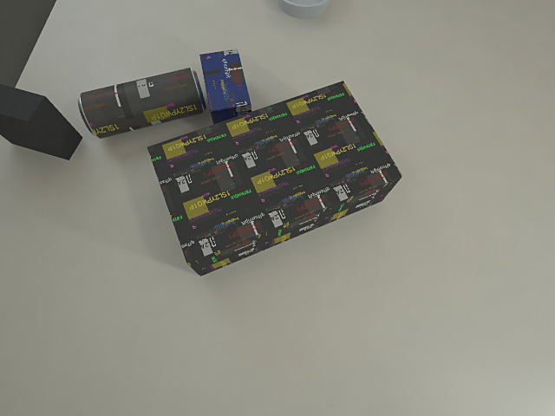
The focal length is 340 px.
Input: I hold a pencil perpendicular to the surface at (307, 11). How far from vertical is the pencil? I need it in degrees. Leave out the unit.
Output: 72
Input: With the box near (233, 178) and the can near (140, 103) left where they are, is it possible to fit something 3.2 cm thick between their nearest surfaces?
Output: yes
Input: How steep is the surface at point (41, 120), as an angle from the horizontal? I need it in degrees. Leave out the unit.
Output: 90
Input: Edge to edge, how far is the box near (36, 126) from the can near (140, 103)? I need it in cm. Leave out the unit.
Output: 1.9
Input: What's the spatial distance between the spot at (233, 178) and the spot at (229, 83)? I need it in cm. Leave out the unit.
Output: 12.8
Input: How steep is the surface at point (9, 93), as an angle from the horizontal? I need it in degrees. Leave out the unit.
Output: 0
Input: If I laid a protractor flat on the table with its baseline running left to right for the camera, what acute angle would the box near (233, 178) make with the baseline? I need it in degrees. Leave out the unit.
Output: 23
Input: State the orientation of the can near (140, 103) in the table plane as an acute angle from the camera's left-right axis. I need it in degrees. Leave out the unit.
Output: 19
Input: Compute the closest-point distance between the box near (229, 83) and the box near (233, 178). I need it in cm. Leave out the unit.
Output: 1.8
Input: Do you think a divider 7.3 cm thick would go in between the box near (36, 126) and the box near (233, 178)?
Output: yes
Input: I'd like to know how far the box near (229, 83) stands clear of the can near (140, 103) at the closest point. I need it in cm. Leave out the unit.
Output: 0.5
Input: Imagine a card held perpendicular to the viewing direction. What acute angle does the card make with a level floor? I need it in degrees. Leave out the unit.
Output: 21
